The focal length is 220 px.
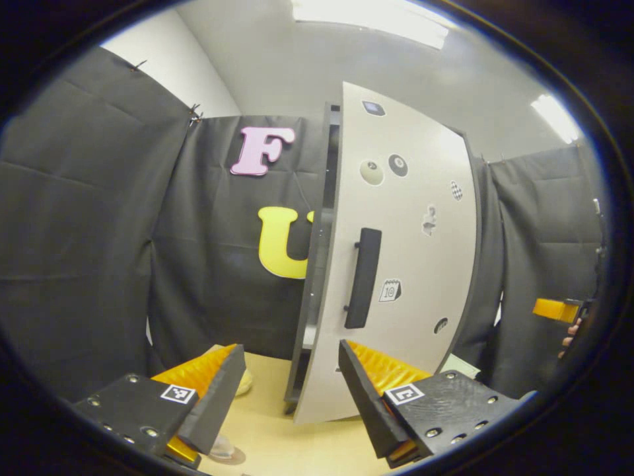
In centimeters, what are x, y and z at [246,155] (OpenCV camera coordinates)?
(-36.4, -50.3, 99.4)

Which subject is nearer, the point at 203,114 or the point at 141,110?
the point at 141,110

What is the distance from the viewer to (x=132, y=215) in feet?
2.195

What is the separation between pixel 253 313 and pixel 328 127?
0.829 metres

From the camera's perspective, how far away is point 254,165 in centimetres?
98.7

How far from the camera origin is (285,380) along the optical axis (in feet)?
2.087

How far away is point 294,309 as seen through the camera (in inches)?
32.44

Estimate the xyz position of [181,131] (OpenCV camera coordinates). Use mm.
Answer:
(-788, -742, 919)

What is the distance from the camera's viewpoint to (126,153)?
59.7cm

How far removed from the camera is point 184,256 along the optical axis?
2.732ft

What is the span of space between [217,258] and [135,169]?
654mm

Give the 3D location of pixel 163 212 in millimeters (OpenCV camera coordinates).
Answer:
(-755, -149, 840)

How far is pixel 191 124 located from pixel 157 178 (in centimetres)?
51.3

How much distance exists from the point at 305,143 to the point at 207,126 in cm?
63.0

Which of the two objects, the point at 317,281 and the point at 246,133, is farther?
the point at 246,133

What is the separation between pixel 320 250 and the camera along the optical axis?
0.468 meters

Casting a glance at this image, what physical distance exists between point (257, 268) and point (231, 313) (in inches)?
10.53

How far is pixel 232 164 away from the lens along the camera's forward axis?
0.968m

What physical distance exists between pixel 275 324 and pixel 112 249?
0.805 meters

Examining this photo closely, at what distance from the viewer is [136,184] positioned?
0.684 metres

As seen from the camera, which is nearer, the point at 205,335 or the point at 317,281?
the point at 317,281
